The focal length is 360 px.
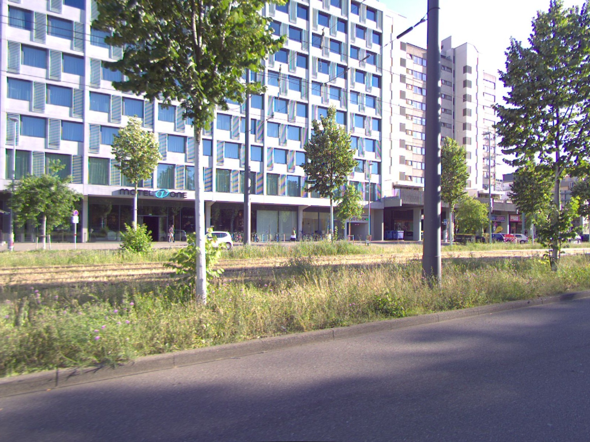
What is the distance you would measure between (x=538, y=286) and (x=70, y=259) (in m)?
13.9

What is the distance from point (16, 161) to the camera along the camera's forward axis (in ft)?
98.8

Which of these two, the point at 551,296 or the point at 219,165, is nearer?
the point at 551,296

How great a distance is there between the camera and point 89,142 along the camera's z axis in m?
32.6

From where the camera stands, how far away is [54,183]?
24.4 metres

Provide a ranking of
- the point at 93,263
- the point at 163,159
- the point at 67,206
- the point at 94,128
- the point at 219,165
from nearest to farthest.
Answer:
the point at 93,263, the point at 67,206, the point at 94,128, the point at 163,159, the point at 219,165

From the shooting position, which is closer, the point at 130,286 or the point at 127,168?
the point at 130,286

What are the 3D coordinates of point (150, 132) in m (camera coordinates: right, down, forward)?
(-6.36, -3.75, 16.07)

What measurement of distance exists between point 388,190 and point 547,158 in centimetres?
4842

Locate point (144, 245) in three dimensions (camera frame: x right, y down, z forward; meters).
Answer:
(-6.22, 0.96, 15.09)

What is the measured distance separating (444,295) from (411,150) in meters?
66.4

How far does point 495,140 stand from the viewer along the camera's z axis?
11.2m

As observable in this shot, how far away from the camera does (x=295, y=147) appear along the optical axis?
42.6m

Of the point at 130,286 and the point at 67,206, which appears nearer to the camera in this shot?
the point at 130,286

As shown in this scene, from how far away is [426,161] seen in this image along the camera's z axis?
7.70 m

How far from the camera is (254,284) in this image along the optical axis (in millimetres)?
7280

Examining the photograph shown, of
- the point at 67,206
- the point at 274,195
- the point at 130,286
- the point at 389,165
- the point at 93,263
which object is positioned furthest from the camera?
the point at 389,165

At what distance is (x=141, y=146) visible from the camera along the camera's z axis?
15.1m

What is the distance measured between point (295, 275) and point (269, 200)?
111 feet

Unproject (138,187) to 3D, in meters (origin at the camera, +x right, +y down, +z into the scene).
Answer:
(-14.60, -3.01, 34.23)

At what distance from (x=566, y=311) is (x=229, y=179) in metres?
35.1

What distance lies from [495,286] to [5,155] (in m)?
36.2

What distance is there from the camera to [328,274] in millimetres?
8811
